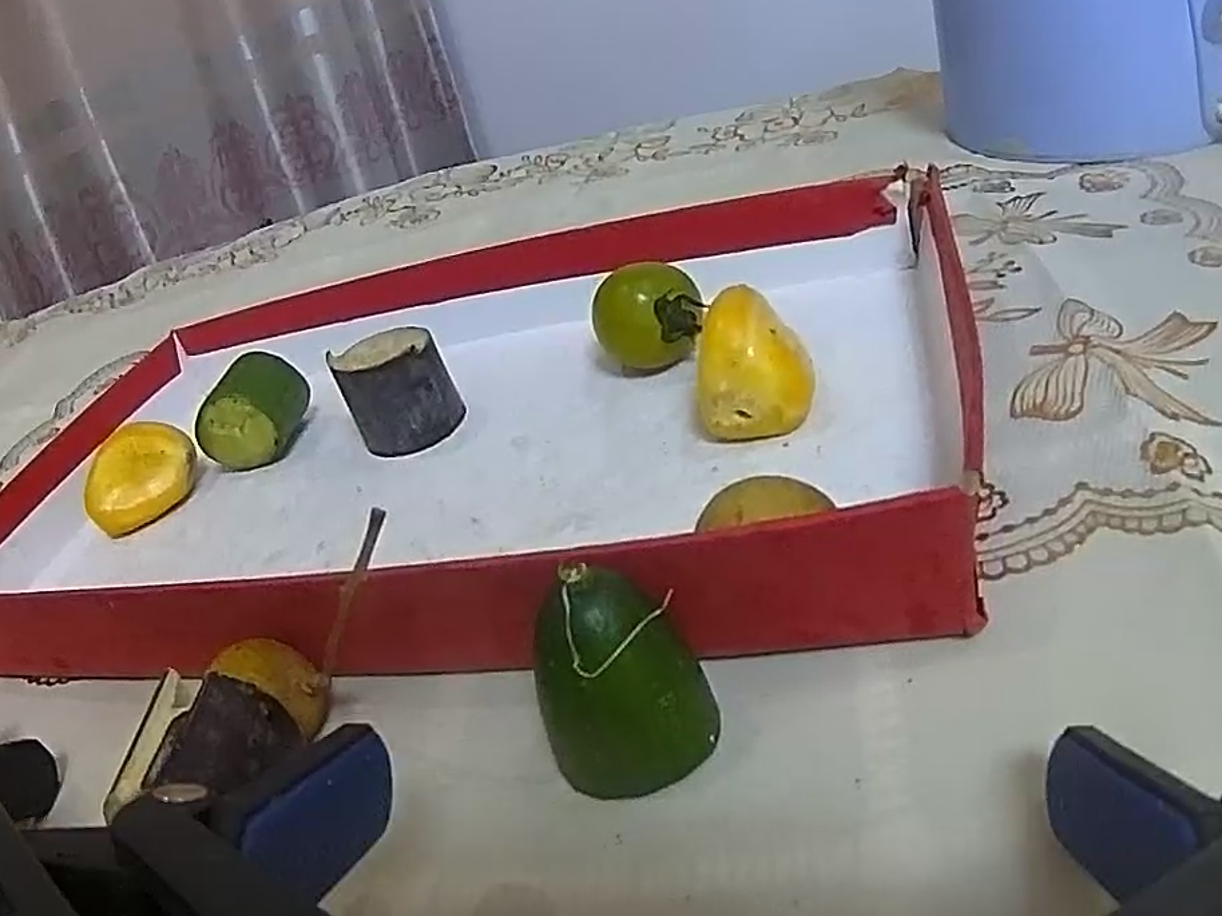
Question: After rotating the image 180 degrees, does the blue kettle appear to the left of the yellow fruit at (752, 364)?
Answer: yes

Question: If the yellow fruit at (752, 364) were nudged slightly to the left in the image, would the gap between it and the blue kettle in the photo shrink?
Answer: no

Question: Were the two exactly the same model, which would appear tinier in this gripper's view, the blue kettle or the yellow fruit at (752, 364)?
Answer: the blue kettle

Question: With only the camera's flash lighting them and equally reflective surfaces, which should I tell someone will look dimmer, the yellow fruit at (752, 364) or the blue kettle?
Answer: the blue kettle

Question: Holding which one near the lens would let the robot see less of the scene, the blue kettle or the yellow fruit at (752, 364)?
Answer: the blue kettle

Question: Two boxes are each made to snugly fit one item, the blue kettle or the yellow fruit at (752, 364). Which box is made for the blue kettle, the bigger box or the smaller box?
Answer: the bigger box

